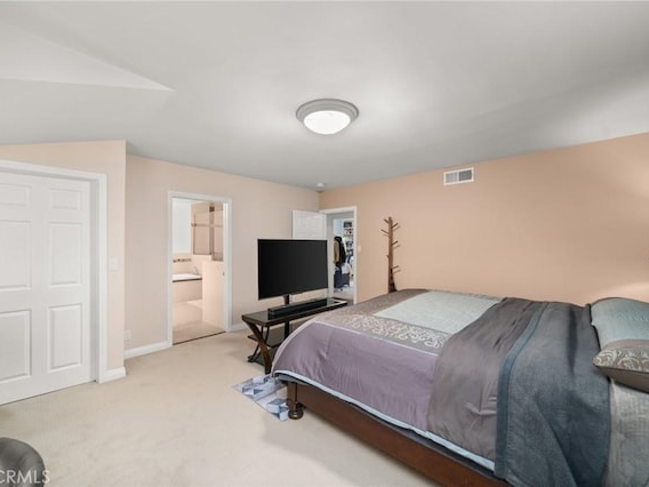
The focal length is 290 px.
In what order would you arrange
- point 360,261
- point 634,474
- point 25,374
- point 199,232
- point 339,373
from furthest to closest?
point 199,232 → point 360,261 → point 25,374 → point 339,373 → point 634,474

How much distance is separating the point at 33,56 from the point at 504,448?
3.11 metres

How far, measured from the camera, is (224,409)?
2.36m

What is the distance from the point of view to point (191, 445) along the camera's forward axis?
1.94 meters

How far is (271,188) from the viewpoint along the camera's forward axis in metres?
4.98

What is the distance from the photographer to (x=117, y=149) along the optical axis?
9.27 ft

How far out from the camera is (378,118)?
2.47 m

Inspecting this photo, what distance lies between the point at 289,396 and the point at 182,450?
0.81 m

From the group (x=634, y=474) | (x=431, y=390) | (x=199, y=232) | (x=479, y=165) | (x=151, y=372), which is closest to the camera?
(x=634, y=474)

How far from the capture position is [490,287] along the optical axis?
378 cm

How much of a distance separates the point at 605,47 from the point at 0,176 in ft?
14.2

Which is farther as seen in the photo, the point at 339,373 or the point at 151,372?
the point at 151,372

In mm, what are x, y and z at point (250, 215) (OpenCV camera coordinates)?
(-1216, -460, 4688)

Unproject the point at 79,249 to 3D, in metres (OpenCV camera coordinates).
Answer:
(-2.39, 0.06, 2.73)

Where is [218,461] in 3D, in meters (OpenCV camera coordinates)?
(-0.67, 1.38, 1.81)

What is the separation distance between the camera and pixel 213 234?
19.9ft

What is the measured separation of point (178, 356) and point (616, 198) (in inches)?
198

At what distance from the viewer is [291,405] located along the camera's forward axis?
7.56ft

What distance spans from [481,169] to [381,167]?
1.29 meters

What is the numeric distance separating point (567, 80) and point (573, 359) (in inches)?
68.5

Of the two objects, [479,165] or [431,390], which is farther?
[479,165]

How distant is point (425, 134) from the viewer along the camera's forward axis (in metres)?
2.86

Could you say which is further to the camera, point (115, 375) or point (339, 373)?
point (115, 375)
